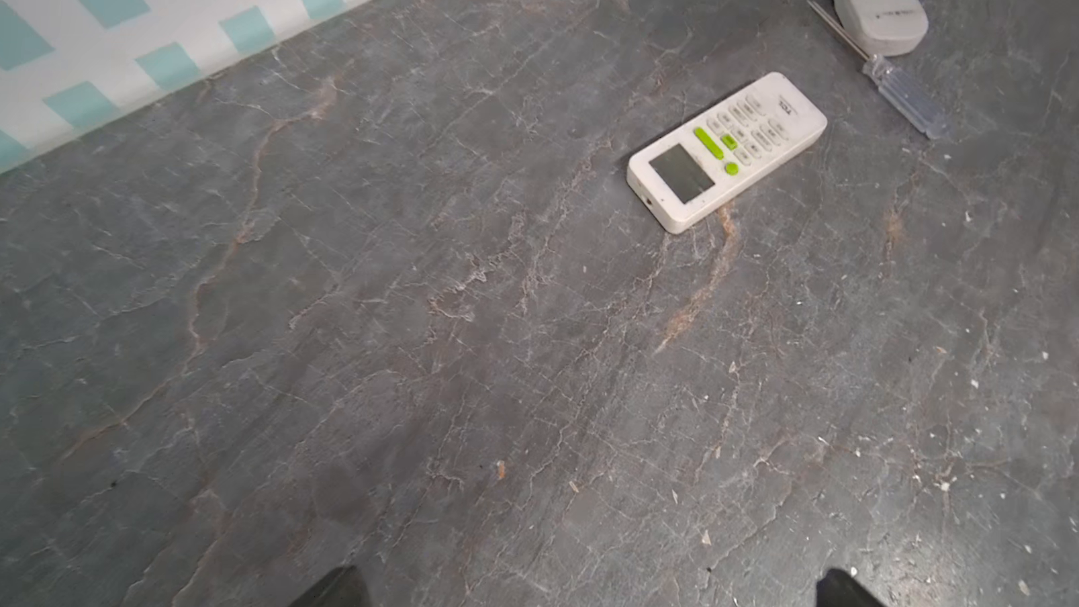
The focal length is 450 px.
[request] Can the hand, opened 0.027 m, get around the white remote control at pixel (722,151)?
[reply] no
